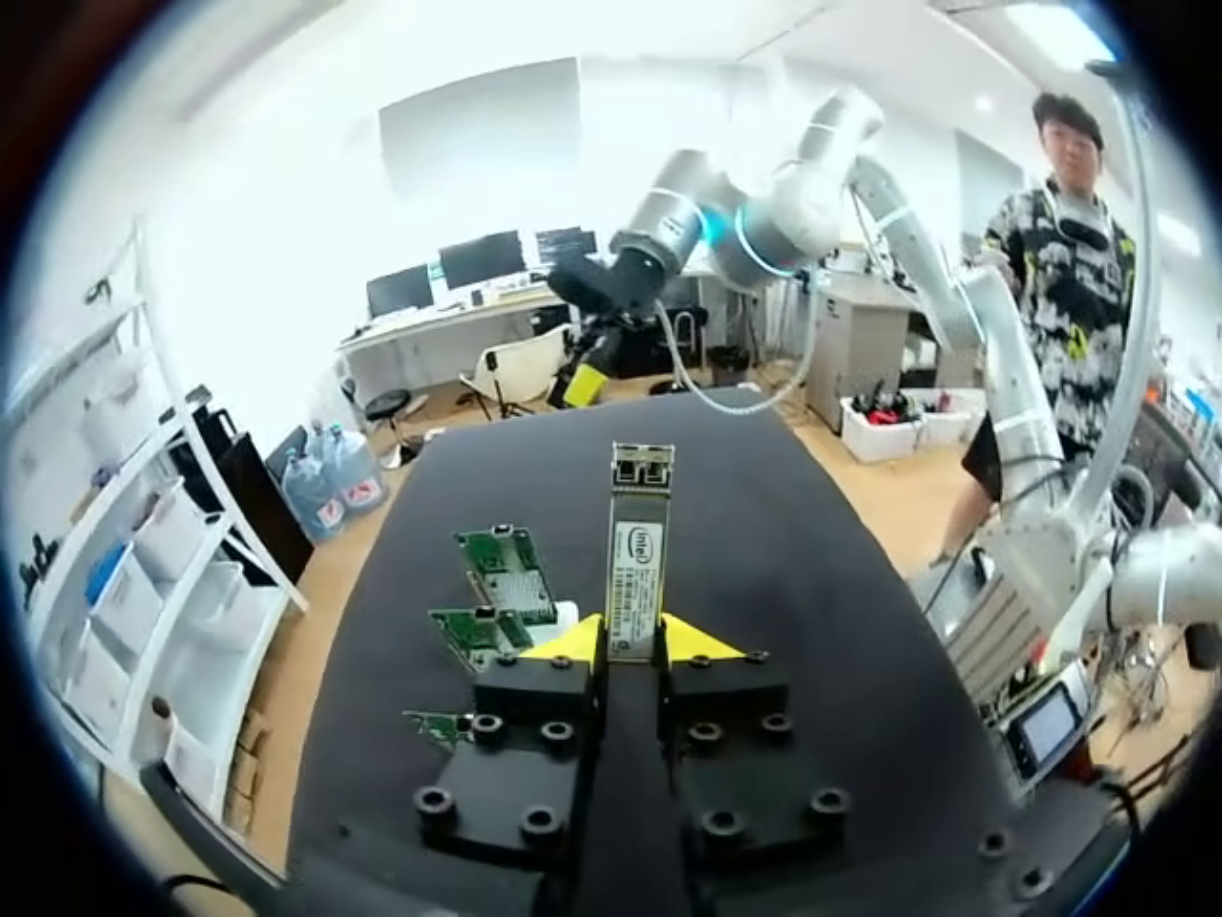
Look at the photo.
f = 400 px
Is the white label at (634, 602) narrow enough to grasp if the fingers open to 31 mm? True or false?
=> true
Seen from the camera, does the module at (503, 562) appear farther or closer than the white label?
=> farther
